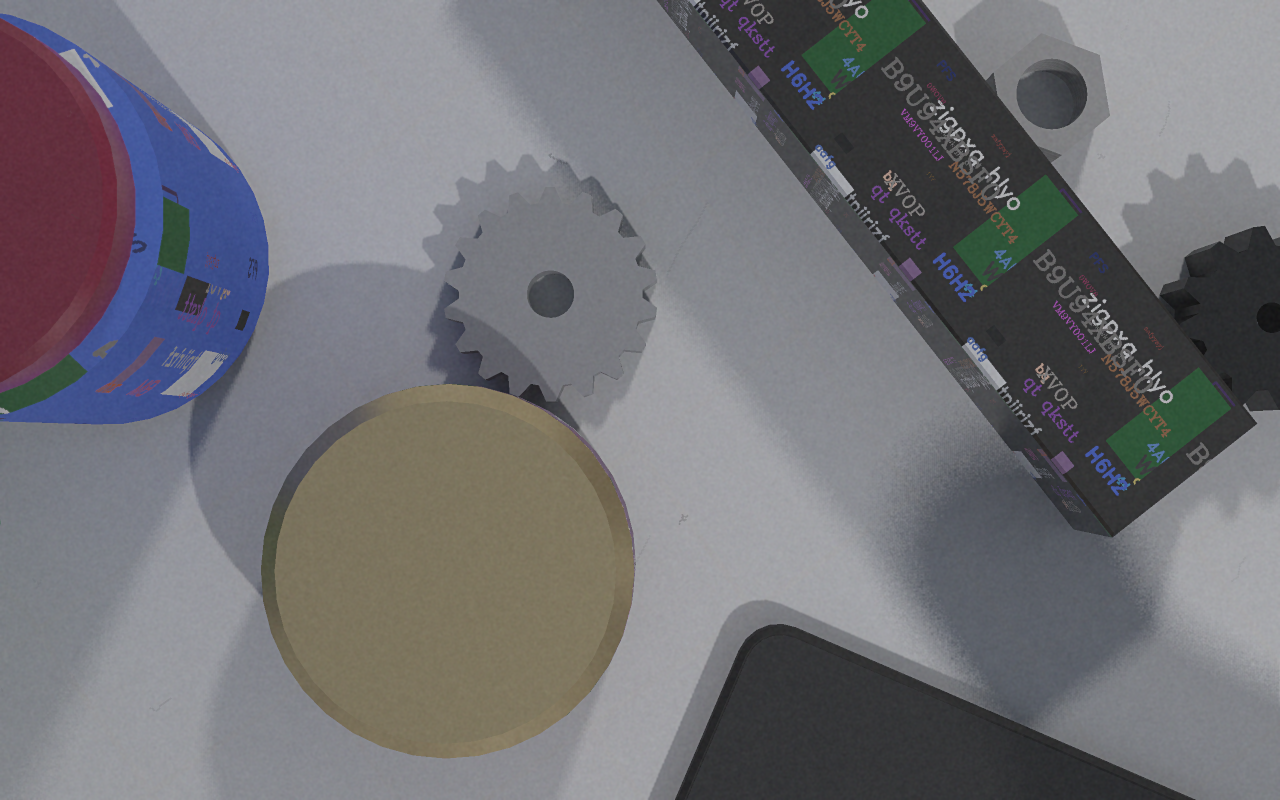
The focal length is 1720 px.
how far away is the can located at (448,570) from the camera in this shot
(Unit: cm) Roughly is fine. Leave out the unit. 39
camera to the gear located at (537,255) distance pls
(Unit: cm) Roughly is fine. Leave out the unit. 41
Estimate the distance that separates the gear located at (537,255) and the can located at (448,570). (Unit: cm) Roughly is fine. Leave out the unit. 8
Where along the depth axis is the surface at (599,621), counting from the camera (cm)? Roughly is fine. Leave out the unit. 39
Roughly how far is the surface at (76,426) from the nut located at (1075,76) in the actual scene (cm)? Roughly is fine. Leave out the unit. 26
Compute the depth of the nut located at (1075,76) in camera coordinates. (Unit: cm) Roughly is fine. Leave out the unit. 41
